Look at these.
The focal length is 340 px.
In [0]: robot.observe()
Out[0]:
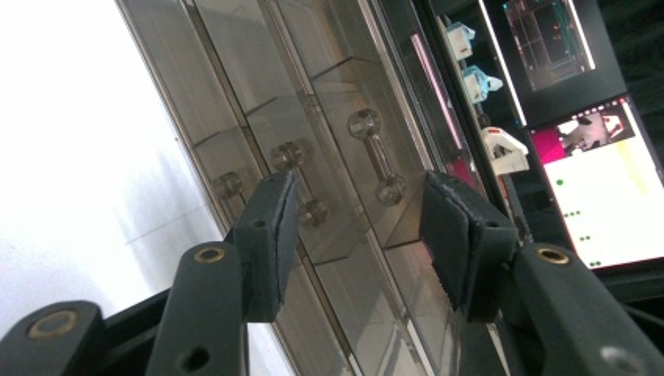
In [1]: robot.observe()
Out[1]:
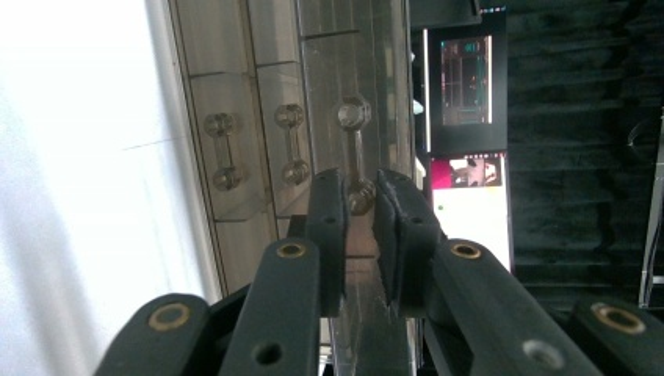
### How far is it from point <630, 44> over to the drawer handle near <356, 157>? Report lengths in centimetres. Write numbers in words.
two hundred thirty-six centimetres

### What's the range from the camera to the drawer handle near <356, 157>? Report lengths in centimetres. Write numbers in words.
eleven centimetres

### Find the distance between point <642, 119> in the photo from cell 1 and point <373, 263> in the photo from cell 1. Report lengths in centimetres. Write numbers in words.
two hundred thirty-seven centimetres

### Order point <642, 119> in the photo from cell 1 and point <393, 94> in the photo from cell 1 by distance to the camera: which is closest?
point <393, 94> in the photo from cell 1

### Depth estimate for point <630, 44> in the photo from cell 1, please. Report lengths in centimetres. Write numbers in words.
one hundred seventy-five centimetres

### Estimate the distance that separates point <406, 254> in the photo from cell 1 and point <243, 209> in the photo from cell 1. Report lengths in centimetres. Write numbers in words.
eleven centimetres

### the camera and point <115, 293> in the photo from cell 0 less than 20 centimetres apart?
yes

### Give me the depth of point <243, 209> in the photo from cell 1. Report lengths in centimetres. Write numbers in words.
seventeen centimetres

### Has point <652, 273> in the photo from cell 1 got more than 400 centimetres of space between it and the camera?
no

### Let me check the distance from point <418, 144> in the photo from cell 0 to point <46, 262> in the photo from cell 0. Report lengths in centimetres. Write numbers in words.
twelve centimetres

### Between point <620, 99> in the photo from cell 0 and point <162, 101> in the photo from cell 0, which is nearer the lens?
point <162, 101> in the photo from cell 0

